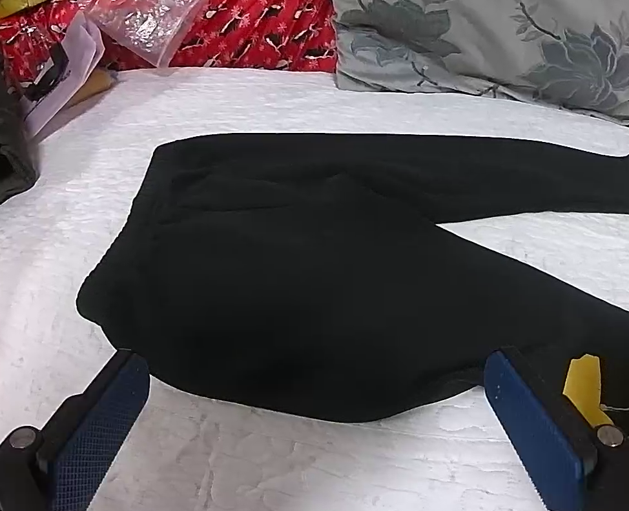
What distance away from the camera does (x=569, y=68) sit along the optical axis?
0.410m

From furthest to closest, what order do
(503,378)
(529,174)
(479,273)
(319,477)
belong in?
(529,174)
(479,273)
(319,477)
(503,378)

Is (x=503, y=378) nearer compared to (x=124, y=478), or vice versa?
(x=503, y=378)

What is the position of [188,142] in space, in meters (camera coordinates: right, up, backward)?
(-0.125, 0.111, -0.370)

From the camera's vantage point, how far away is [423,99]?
18.51 inches

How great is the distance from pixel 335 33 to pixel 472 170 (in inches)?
14.51

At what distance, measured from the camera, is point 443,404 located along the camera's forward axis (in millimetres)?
220

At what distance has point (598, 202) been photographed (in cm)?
31.2

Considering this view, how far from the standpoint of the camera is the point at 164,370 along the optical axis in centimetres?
23.9

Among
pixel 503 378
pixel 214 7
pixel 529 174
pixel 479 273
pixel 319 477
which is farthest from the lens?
pixel 214 7

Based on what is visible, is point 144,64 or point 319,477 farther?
point 144,64

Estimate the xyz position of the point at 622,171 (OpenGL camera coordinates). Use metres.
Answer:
(0.336, 0.087, -0.332)

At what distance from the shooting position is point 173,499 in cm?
19.8

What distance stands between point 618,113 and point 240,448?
0.633 meters

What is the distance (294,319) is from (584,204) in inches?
11.29

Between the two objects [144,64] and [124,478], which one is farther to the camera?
[144,64]

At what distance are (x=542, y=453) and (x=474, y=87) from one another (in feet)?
1.762

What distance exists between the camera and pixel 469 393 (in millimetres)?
221

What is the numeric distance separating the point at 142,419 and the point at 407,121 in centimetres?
39.4

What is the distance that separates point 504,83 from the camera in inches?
18.92

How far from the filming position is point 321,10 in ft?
1.736

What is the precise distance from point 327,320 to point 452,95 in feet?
1.262

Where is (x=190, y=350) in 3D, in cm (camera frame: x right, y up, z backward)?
(-8.0, -6.1, -24.4)
